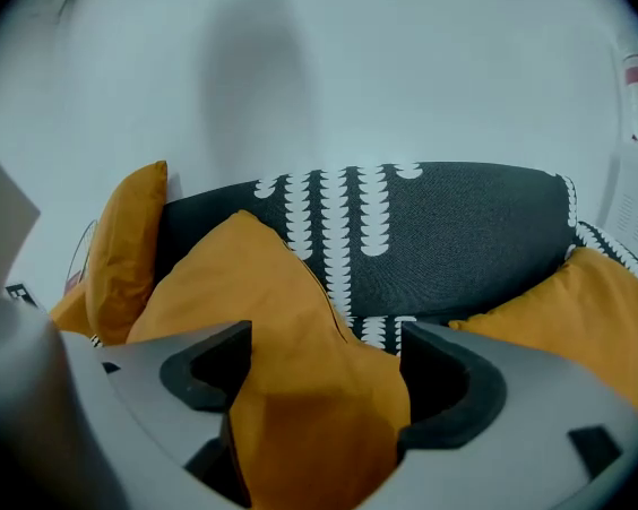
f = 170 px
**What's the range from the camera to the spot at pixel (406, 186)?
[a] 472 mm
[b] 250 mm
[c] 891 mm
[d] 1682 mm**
[b]

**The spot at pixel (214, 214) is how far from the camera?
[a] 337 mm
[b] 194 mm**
[a]

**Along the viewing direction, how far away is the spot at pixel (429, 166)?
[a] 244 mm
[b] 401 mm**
[a]

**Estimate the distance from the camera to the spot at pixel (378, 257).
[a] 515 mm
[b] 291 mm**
[b]

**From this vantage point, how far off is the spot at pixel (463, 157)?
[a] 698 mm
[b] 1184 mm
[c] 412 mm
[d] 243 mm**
[d]

